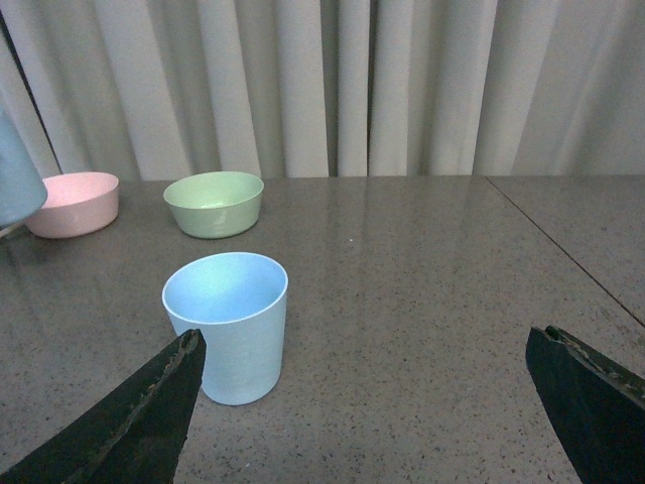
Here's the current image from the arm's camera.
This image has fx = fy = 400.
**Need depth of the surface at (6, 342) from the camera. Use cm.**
32.7

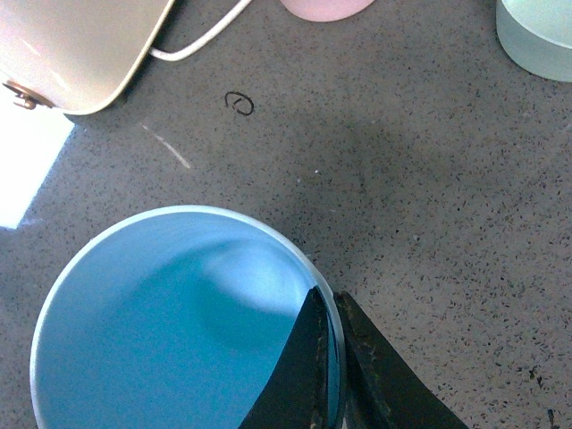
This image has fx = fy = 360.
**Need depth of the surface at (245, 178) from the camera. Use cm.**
27.7

